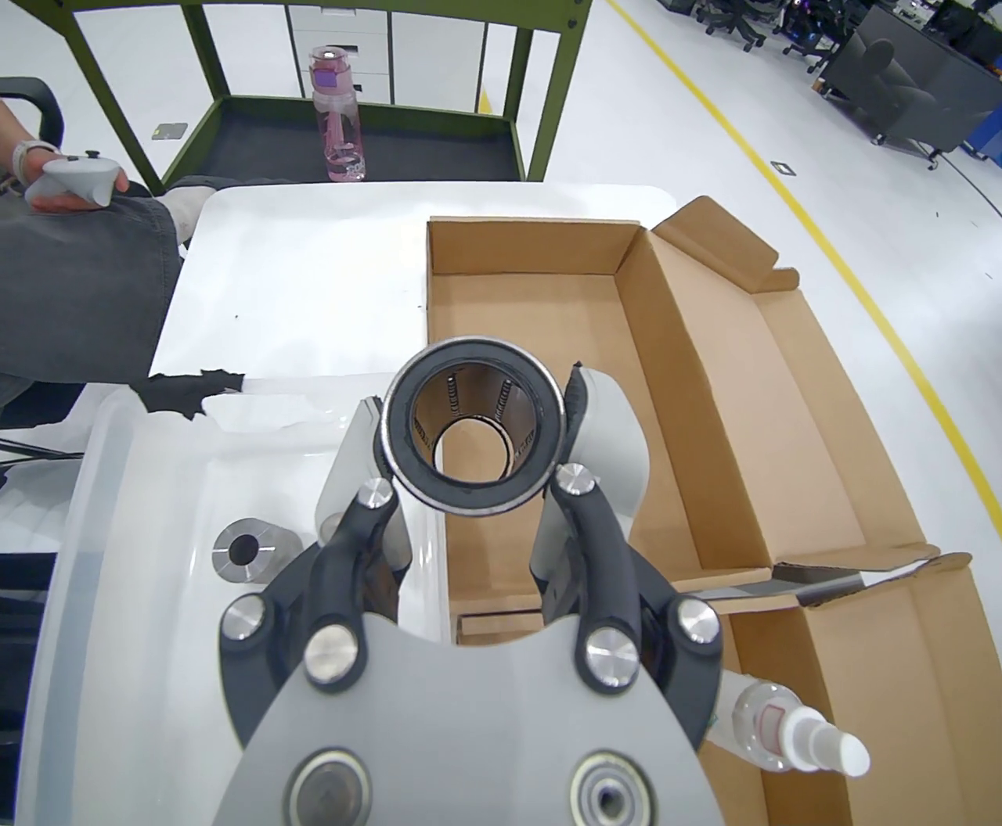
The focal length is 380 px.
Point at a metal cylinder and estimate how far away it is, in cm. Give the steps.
Pixel: (252, 549)
Opposite edges: (246, 583), (266, 522)
Apparent size = √((266 − 246)² + (583 − 522)²) = 64 px
Real size ≈ 3.6 cm
Distance from the camera = focal length × real size / apparent size = 380 × 3.6 / 64 = 21.4 cm
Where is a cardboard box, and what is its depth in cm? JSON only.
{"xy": [770, 465], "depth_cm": 27.6}
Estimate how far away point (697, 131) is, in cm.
191.0
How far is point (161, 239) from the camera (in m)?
0.445
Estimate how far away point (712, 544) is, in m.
0.273
